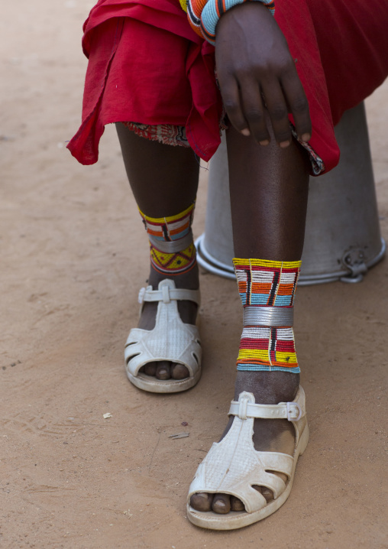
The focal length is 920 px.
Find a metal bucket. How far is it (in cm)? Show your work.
Location: (325, 219)
Endpoints: (195, 244), (374, 198)
Apparent size = sqrt((374 - 195)^2 + (244 - 198)^2) = 185 px
Real size ≈ 31.2 cm
Distance from the camera = focal length * real size / apparent size = 920 * 31.2 / 185 = 155.2 cm
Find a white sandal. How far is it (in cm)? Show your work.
Location: (248, 464)
Endpoints: (210, 527), (300, 388)
Apparent size = sqrt((300 - 210)^2 + (527 - 388)^2) = 166 px
Real size ≈ 19.5 cm
Distance from the camera = focal length * real size / apparent size = 920 * 19.5 / 166 = 108.1 cm
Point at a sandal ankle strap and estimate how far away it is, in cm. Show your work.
Location: (268, 410)
Endpoints: (230, 407), (304, 408)
Apparent size = sqrt((304 - 230)^2 + (408 - 407)^2) = 74 px
Real size ≈ 9.0 cm
Distance from the camera = focal length * real size / apparent size = 920 * 9.0 / 74 = 111.9 cm
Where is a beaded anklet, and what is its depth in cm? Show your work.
Location: (266, 314)
Endpoints: (265, 259), (269, 371)
Apparent size = sqrt((269 - 265)^2 + (371 - 259)^2) = 112 px
Real size ≈ 13.7 cm
Distance from the camera = focal length * real size / apparent size = 920 * 13.7 / 112 = 112.5 cm
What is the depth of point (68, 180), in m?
2.125
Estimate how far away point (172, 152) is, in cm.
127.0
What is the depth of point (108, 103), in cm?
112.9
